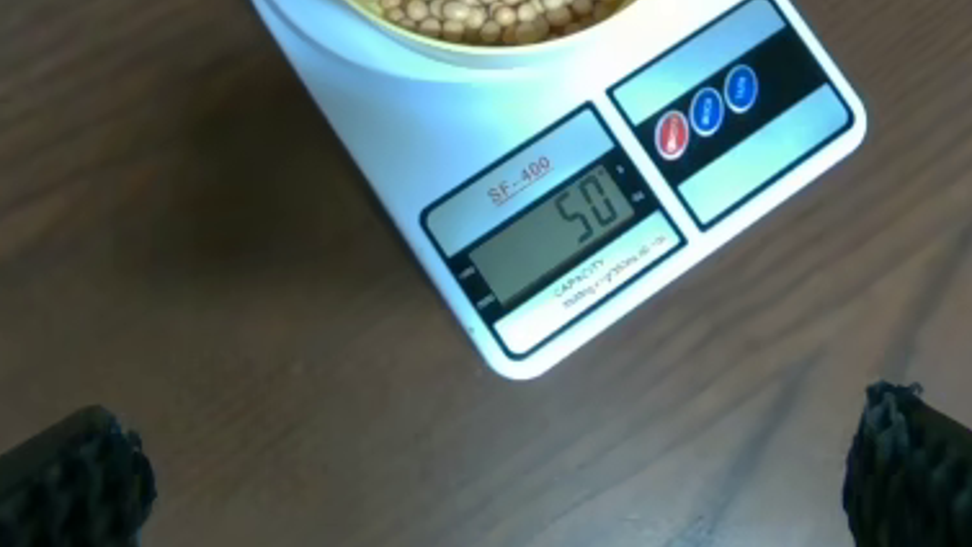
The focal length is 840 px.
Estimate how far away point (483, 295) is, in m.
0.260
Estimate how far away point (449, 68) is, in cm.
26.2
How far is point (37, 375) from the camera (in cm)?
26.8
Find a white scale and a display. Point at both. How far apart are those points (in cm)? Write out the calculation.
White scale: at (571, 171), depth ≈ 27.0 cm
Display: at (563, 228), depth ≈ 26.6 cm
Offset in the image plane ≈ 1.8 cm
Depth offset = 27.0 - 26.6 = 0.4 cm
Straight-line distance = √(offset in the image plane² + depth offset²) = √(1.8² + 0.4²) = 1.8 cm
